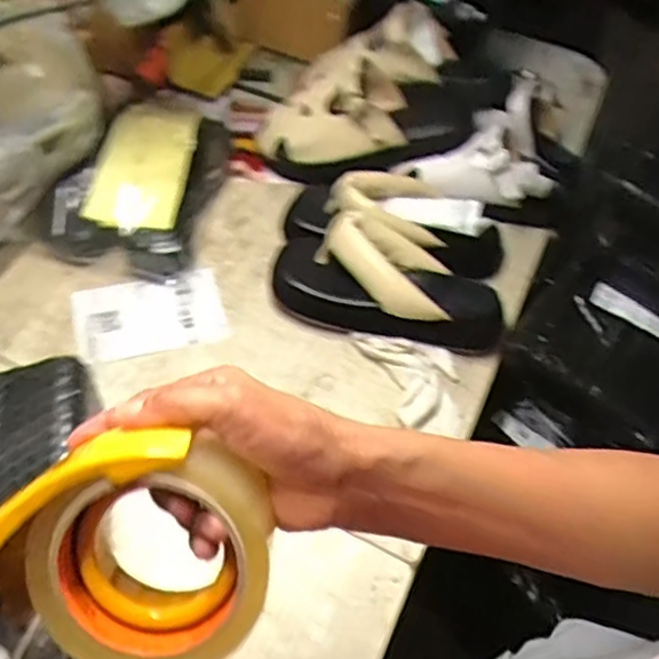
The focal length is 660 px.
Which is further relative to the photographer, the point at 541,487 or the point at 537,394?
the point at 537,394

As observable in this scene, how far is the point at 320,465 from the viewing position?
291 millimetres

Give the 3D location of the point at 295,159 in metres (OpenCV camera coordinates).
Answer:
(-0.042, -0.213, 0.827)

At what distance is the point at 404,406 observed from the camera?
25.77 inches

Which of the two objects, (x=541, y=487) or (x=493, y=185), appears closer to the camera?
(x=541, y=487)

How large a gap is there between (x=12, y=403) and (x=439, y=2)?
0.698 metres

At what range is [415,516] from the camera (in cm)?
31.3

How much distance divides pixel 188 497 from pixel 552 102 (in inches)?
30.39

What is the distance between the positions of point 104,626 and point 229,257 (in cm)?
52.1

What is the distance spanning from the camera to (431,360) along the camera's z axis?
2.233 feet

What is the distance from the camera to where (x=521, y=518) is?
0.319 metres

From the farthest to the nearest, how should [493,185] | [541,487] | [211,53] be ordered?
[211,53]
[493,185]
[541,487]

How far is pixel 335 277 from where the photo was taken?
0.698m

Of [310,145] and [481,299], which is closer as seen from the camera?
[481,299]

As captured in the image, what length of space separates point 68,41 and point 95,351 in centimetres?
30.9

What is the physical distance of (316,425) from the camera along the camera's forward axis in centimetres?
29.2

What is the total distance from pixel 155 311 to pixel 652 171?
22.54 inches

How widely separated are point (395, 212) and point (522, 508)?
18.29 inches

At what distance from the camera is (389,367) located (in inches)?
26.54

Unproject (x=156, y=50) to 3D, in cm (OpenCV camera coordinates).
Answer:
(-23.8, -38.3, 90.7)

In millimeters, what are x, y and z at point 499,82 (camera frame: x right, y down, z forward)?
(212, -307, 821)

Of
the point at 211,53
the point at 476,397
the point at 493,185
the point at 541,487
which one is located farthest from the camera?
the point at 211,53

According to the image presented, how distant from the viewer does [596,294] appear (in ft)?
2.371
